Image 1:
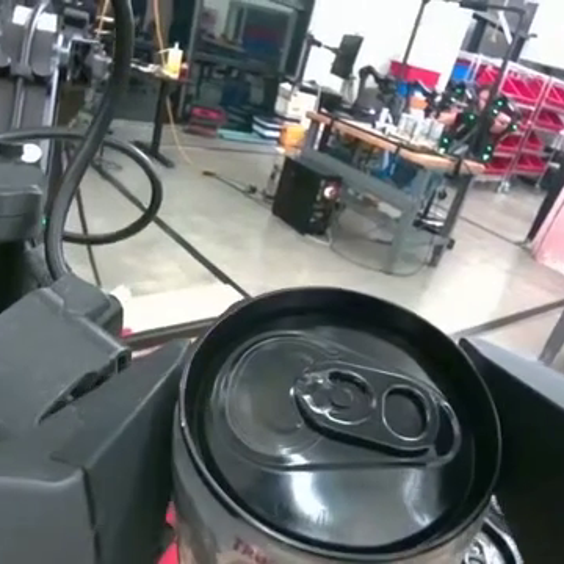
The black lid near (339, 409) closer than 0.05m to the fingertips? yes
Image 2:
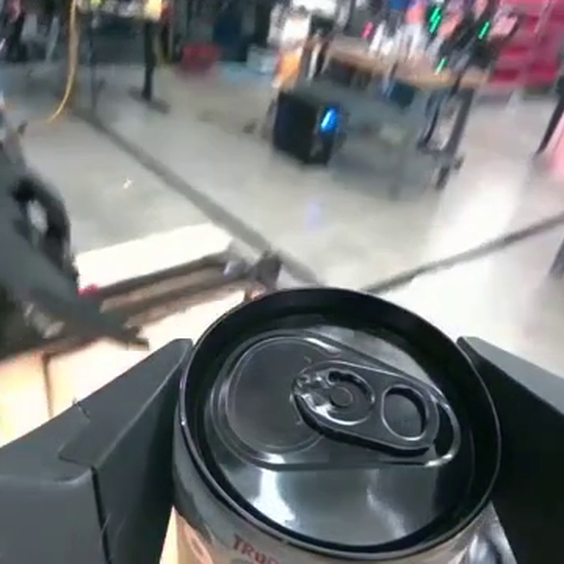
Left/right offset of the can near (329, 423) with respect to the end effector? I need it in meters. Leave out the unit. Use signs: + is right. -0.004
